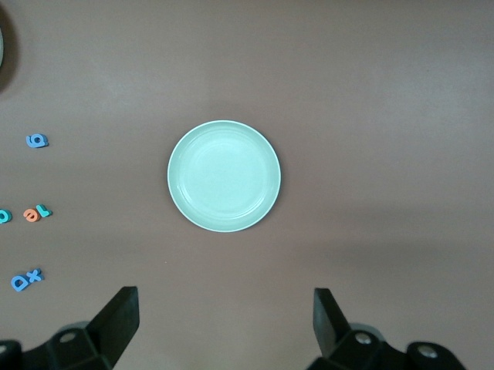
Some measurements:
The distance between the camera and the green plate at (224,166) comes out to 538mm.
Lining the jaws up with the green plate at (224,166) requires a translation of 30mm to the left and 52mm up.
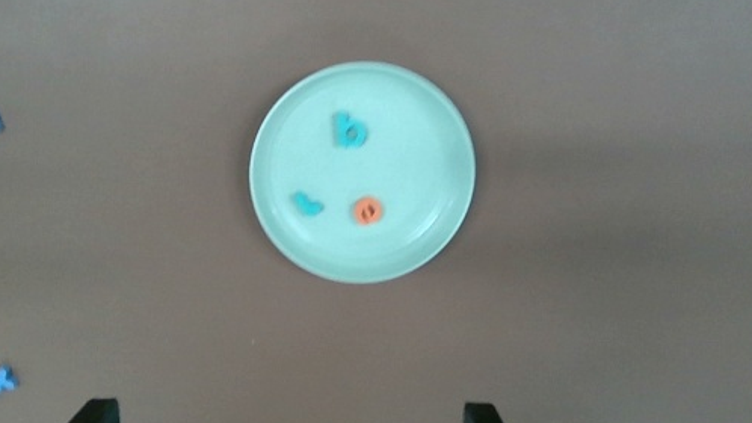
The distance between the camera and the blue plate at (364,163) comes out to 533mm.
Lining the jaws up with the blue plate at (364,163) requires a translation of 40mm to the right and 52mm up.
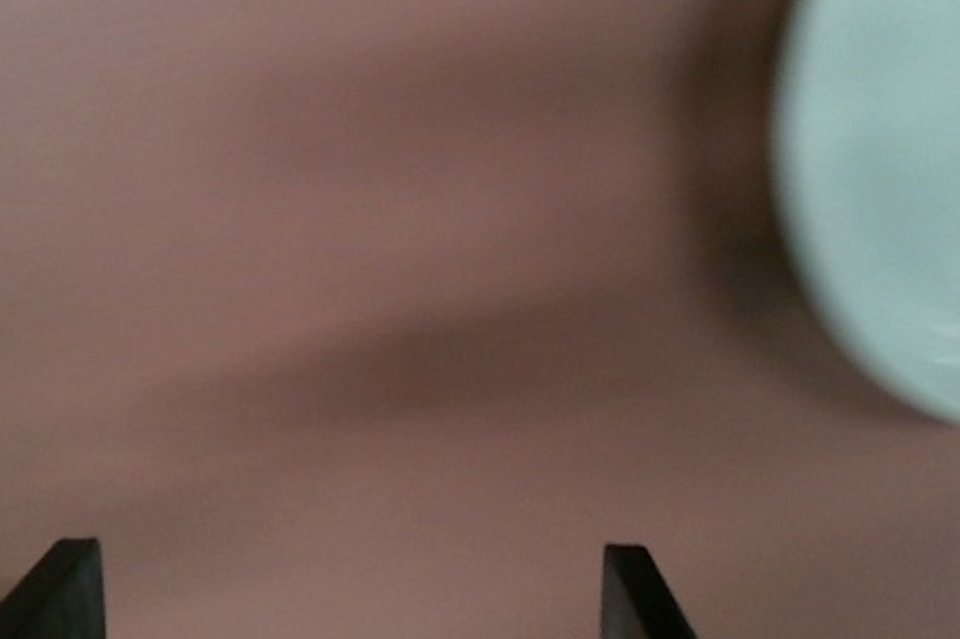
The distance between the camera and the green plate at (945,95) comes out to 228mm.
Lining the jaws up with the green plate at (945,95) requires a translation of 155mm to the right and 94mm up.
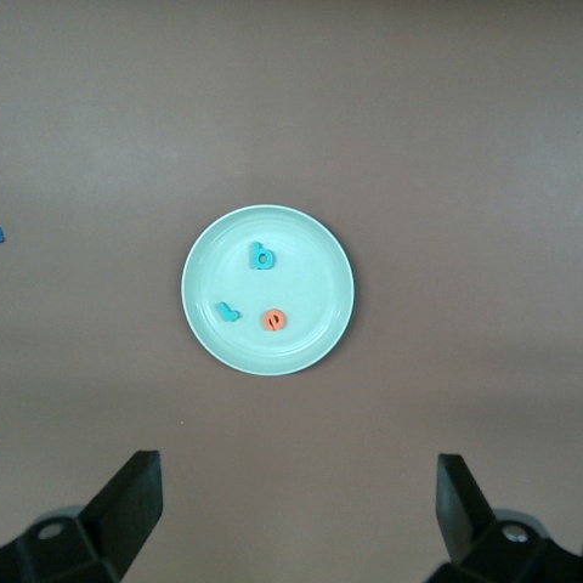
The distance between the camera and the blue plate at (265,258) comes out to 553mm.
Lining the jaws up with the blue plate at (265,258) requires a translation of 67mm to the left and 55mm up.
